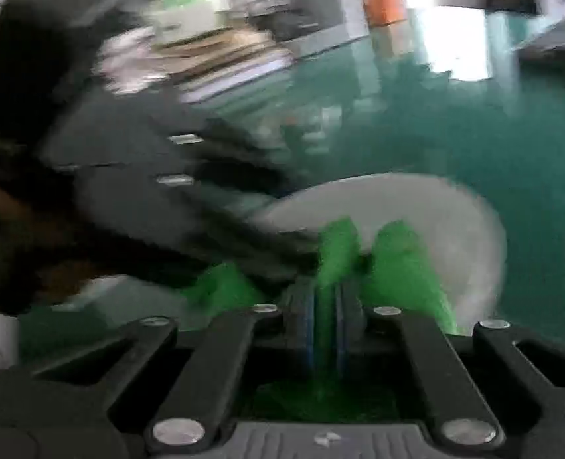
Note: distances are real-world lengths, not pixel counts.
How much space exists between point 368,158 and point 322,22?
0.380 meters

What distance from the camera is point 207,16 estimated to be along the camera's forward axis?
0.616 metres

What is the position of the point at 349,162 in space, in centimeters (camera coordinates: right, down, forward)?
(5.1, -5.1, 37.1)

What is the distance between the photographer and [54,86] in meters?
0.148

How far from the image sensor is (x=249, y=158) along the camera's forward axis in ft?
0.810

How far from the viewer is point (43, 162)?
6.42 inches

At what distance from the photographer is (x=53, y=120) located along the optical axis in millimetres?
164

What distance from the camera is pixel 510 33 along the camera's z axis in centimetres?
51.9

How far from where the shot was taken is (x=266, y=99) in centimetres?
54.6

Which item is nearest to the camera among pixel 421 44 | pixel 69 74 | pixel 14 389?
pixel 14 389

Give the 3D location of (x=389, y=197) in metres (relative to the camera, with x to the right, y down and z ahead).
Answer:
(0.049, -0.014, 0.225)

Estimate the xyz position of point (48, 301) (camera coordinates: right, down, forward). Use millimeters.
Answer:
(-123, 40, 238)

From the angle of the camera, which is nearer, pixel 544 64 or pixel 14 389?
pixel 14 389

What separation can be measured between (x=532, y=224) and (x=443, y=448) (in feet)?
0.761

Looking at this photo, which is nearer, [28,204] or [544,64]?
[28,204]

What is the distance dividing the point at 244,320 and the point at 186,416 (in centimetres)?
3.1

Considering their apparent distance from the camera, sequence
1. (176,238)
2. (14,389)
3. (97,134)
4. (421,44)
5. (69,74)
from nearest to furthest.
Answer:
(14,389), (69,74), (176,238), (97,134), (421,44)

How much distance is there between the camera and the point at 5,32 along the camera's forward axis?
135 millimetres

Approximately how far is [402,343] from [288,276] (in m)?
0.101

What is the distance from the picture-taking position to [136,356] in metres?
0.078

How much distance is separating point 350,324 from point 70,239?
0.465ft

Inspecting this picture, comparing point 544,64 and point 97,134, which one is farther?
point 544,64

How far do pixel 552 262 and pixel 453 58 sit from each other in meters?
0.350
